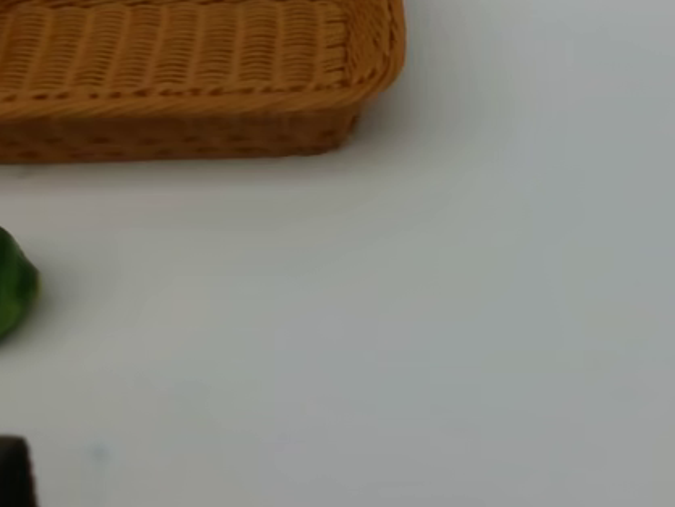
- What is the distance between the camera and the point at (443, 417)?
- 17.4 inches
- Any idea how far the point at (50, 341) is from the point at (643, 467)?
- 11.0 inches
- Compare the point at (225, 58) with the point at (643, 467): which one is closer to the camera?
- the point at (643, 467)
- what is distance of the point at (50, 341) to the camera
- 19.0 inches
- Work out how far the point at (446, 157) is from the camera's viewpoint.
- 21.7 inches
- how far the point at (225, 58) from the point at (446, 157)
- 6.6 inches
